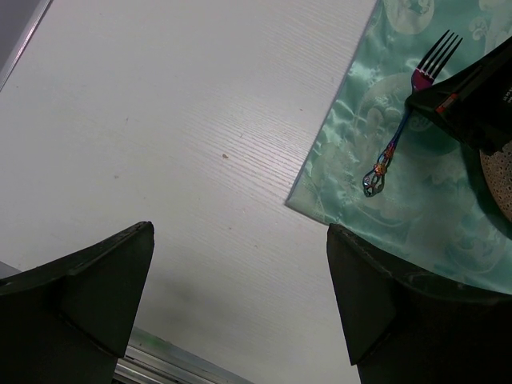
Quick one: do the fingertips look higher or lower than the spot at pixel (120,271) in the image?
higher
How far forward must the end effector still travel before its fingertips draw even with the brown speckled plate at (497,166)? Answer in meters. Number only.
0.169
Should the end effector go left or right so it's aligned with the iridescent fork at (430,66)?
right
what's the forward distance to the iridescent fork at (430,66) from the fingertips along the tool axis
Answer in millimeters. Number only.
268
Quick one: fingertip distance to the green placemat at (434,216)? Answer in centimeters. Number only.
29.5
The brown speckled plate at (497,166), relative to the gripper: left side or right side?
right
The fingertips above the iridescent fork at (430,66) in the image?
no
